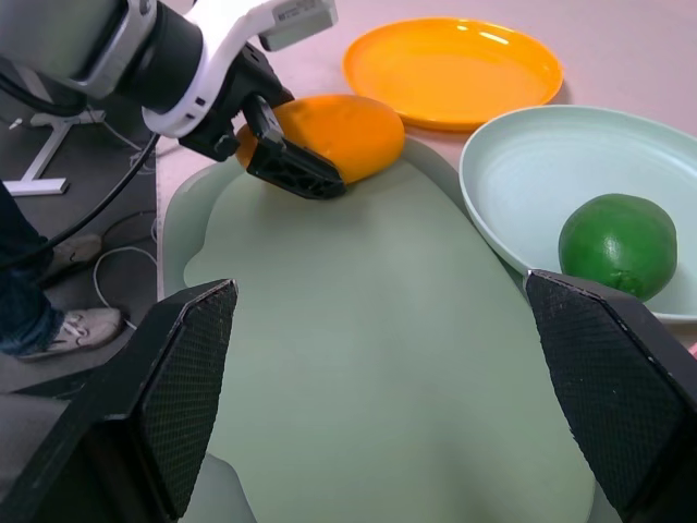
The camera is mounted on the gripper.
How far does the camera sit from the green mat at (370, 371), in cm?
21.5 centimetres
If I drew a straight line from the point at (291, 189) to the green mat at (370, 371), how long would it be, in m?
0.120 metres
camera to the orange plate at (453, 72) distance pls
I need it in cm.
40.1 centimetres
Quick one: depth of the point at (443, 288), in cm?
24.4 centimetres
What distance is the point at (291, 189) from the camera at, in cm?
26.5 centimetres
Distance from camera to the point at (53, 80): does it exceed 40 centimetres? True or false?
False
